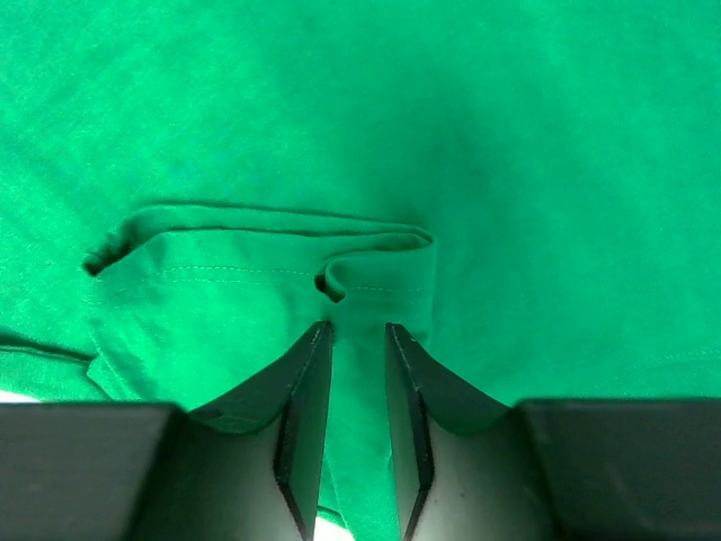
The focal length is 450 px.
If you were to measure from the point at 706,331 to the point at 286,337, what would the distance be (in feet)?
0.549

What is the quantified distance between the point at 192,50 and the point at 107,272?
0.080 metres

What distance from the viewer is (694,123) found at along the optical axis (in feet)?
0.443

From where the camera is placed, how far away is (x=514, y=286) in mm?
163

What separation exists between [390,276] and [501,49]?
0.255 feet

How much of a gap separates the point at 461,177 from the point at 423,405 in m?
0.086

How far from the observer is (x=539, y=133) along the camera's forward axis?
136 mm

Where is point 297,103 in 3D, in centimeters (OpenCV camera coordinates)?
(-1.7, -4.9, 13.0)

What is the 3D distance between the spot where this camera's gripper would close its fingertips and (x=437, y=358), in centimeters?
4.7

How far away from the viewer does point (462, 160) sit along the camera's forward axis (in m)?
0.140

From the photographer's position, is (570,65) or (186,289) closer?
(570,65)

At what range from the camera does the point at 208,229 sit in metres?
0.148

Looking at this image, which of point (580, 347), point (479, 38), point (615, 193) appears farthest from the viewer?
point (580, 347)

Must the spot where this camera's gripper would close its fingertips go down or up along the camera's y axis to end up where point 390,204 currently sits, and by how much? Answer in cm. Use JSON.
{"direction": "up", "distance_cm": 4.2}

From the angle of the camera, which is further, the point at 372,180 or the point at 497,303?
the point at 497,303

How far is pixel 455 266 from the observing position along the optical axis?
15.8 centimetres

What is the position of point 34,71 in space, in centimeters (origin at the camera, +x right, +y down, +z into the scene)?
(-9.2, -5.6, 12.5)

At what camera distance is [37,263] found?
0.154 metres

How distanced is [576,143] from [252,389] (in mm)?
120

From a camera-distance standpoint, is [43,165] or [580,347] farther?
[580,347]

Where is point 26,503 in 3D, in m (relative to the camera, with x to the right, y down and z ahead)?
(-0.022, 0.016, 0.029)

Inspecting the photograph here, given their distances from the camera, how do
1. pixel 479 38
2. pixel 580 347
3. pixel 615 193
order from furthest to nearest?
pixel 580 347
pixel 615 193
pixel 479 38

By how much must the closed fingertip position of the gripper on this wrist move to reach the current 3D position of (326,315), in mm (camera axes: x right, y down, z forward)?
(-11, -4, 17)

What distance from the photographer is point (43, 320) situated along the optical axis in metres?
0.167

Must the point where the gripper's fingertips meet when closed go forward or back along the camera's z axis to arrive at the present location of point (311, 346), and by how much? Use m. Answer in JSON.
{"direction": "back", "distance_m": 0.033}

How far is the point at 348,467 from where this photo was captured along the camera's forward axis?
0.204 metres

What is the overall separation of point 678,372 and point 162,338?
0.695ft
